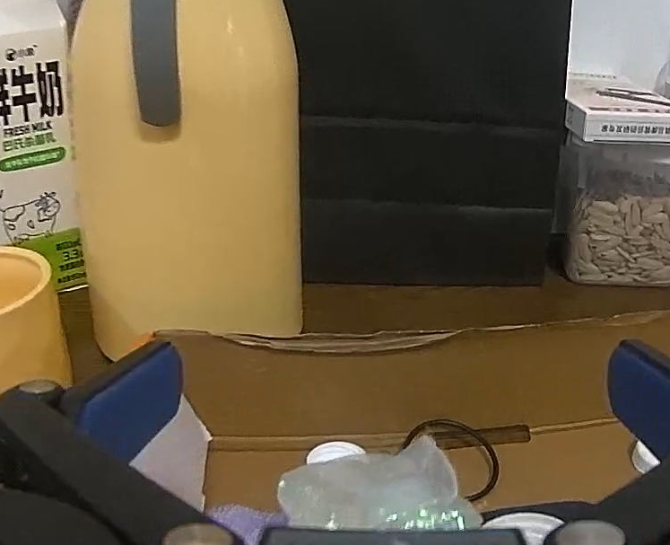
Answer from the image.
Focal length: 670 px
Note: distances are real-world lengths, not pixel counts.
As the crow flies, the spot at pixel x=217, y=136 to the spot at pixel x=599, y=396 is 24.7 cm.
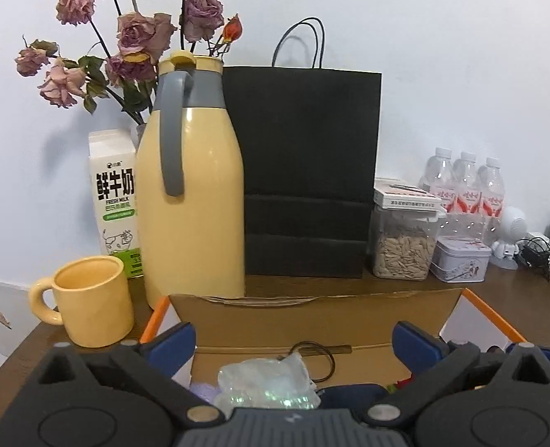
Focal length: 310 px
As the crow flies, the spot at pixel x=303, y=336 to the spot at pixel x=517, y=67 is 72.1 cm.
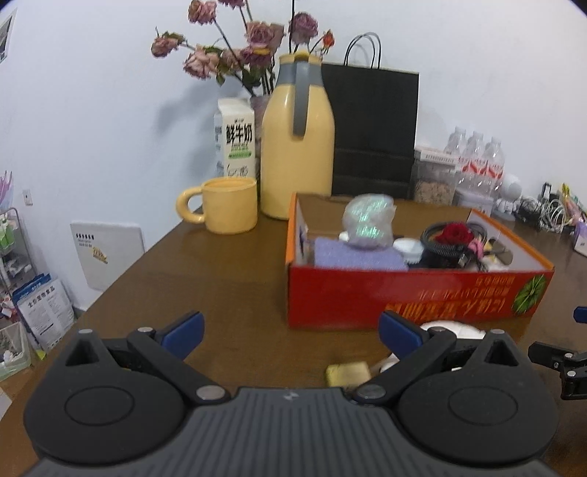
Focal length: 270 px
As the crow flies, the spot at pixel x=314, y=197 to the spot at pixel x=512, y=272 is 30.3 cm.
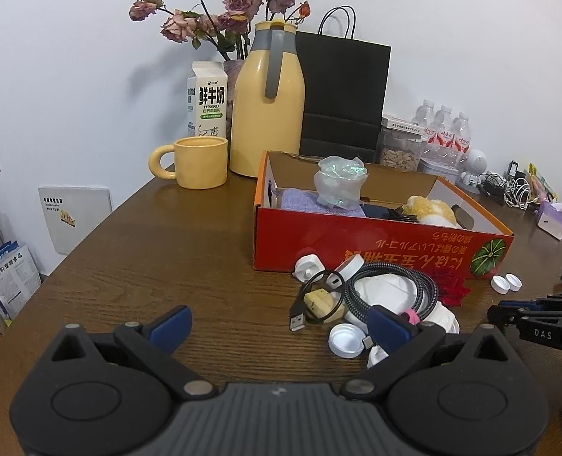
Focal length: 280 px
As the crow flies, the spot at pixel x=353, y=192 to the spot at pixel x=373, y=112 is 38.8 cm.
